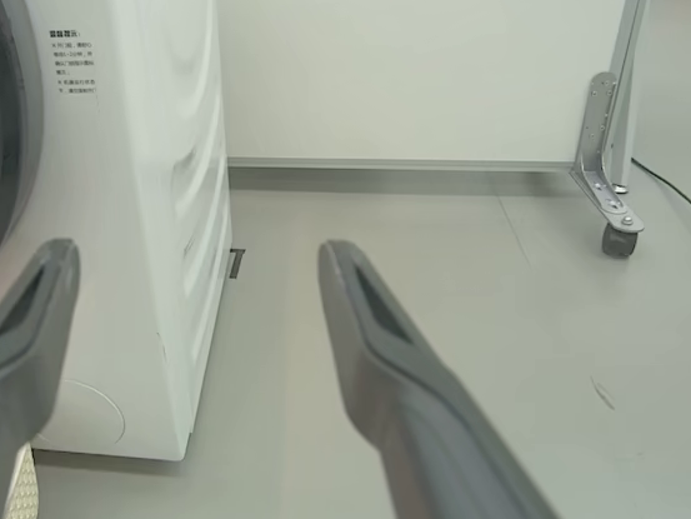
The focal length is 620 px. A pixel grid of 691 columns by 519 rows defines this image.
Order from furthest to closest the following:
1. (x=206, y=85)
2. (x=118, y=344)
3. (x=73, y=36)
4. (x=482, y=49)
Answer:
(x=482, y=49) → (x=206, y=85) → (x=118, y=344) → (x=73, y=36)

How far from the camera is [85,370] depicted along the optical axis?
0.59 metres

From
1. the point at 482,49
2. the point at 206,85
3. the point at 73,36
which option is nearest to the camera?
the point at 73,36

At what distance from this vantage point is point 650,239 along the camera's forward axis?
1.20 m

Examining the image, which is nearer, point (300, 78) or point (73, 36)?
point (73, 36)

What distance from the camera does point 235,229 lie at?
1.18 meters

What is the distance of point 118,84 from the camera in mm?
442

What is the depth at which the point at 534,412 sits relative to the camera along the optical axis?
2.756ft

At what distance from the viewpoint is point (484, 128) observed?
1.22 m

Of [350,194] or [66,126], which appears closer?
[66,126]

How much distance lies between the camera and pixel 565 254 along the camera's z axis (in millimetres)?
1155

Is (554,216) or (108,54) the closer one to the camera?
(108,54)

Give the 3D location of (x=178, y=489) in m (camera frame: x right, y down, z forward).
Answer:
(-0.189, 0.266, 0.684)

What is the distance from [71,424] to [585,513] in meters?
0.55

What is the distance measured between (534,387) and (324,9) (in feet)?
2.23

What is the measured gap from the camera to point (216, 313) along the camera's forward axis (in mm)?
929

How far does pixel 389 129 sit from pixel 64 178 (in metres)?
0.81

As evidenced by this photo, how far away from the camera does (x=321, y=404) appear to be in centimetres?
82.1

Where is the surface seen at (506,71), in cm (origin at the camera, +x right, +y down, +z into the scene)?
(26.8, -32.5, 116.3)

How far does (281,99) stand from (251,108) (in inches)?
2.30

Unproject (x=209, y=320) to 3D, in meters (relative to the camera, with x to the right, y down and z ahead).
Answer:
(-0.190, 0.087, 0.853)

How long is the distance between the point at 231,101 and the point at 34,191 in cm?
72.0

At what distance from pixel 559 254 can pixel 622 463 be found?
44.3 centimetres
